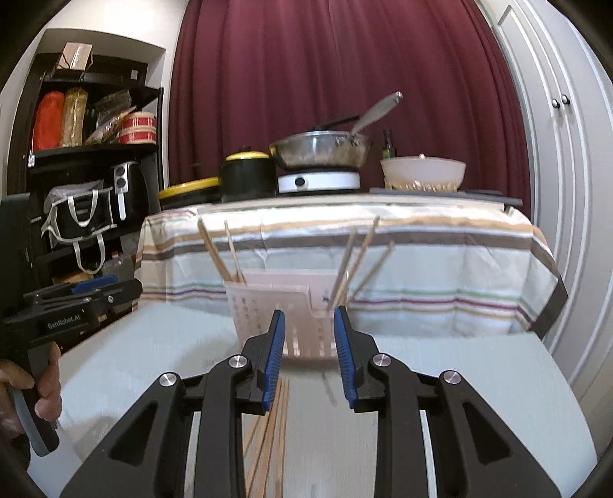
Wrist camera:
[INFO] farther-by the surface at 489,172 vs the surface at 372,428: 449 mm
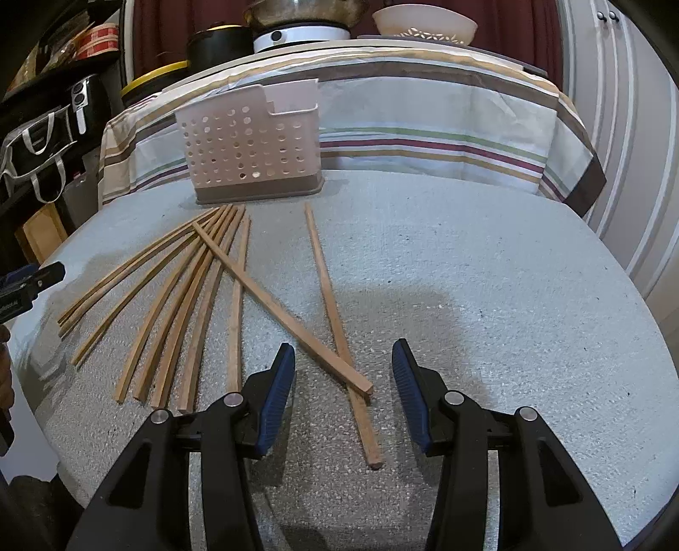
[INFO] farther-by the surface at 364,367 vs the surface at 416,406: 51 mm
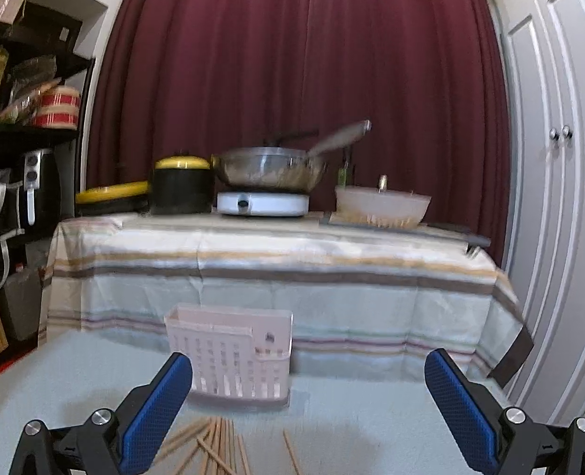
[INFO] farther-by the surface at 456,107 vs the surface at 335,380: 414 mm
